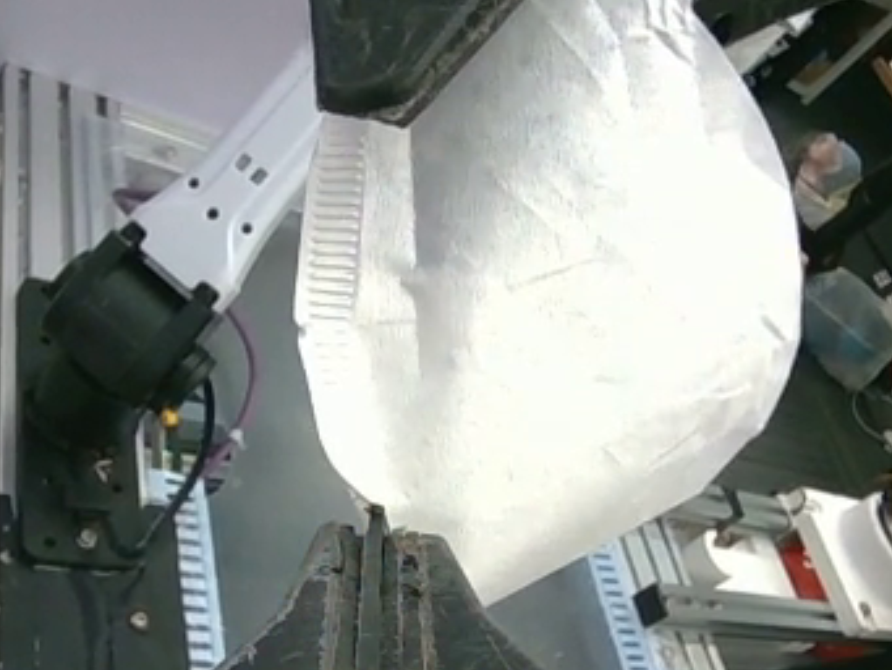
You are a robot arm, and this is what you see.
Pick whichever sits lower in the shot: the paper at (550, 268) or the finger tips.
the finger tips

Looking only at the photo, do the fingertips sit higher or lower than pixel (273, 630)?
higher

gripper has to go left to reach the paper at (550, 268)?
nope

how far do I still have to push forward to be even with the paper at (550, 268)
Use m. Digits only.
0.038

